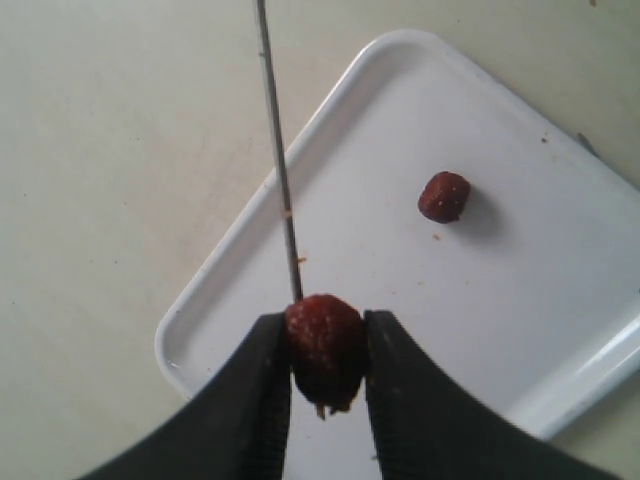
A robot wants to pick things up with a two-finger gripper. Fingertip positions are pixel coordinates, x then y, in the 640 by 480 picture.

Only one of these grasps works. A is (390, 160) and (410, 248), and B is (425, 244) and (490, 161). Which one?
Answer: B

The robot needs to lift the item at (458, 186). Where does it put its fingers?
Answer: [[405, 180], [488, 212]]

